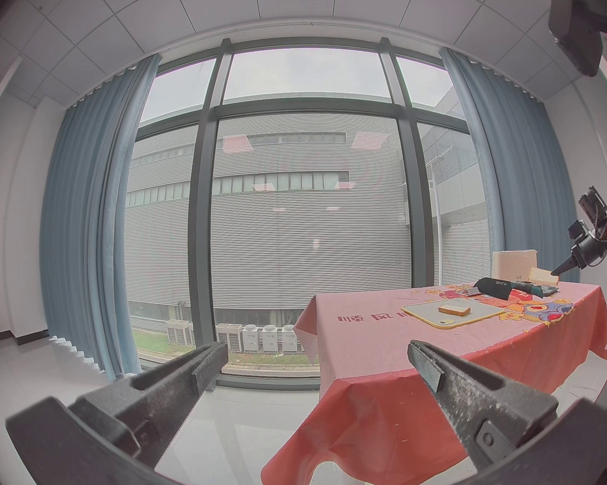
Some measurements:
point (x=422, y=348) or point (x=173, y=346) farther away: point (x=173, y=346)
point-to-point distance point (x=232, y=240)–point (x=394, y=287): 1.15 m
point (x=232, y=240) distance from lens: 1.25 m
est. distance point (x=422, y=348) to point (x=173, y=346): 1.69 m
